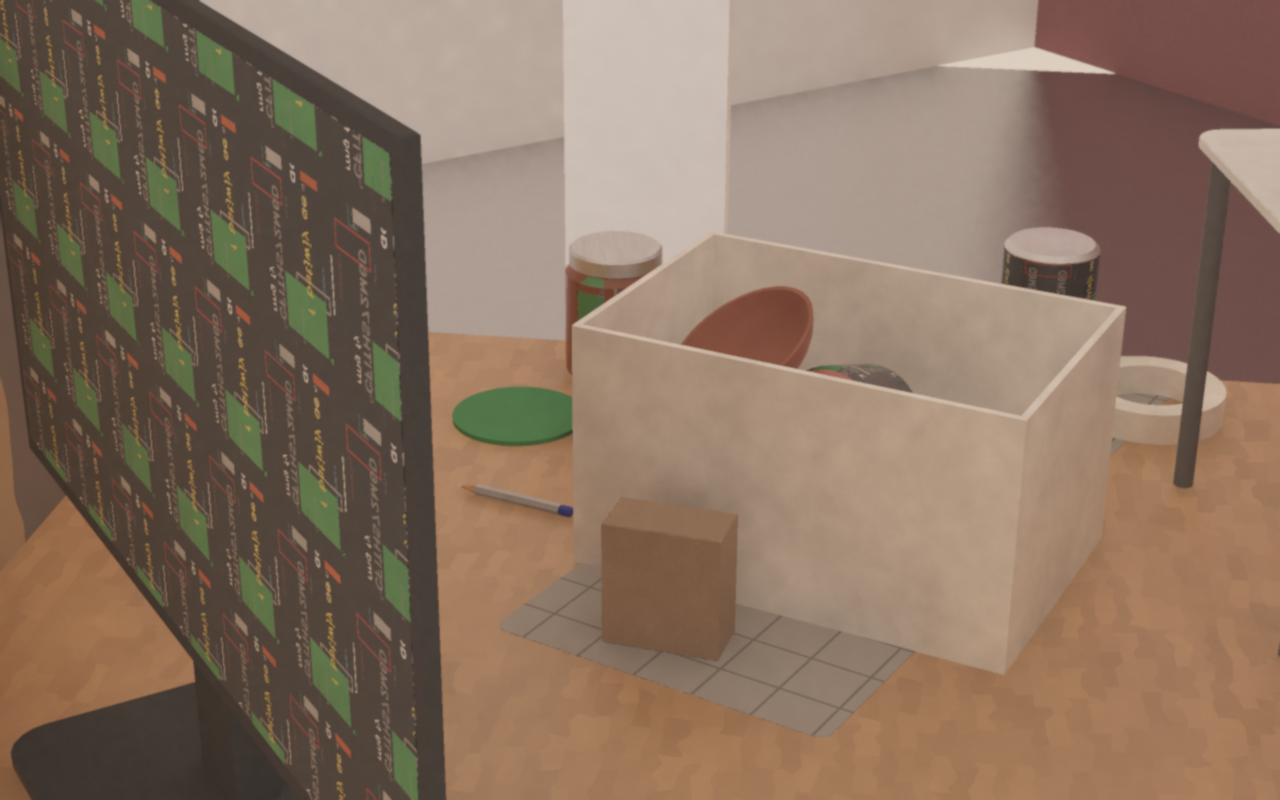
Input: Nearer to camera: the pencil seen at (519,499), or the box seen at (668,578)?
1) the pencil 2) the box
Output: 2)
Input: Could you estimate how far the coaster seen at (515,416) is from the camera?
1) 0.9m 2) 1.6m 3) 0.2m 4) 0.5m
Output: 2)
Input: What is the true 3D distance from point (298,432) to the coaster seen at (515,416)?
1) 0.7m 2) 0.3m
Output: 1)
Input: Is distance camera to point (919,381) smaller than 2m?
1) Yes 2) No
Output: 1)
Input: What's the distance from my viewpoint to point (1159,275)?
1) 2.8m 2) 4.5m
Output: 2)
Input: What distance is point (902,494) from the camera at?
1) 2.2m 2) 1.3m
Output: 2)
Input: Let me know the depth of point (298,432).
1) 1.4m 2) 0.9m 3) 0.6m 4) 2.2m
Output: 2)
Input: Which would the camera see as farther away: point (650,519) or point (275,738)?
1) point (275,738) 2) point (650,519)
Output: 2)
